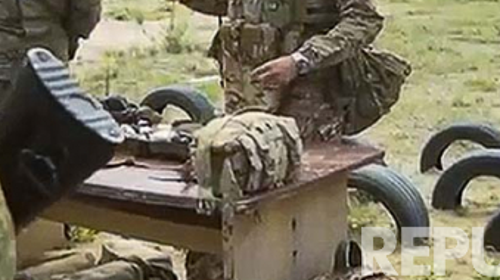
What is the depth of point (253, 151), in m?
2.578
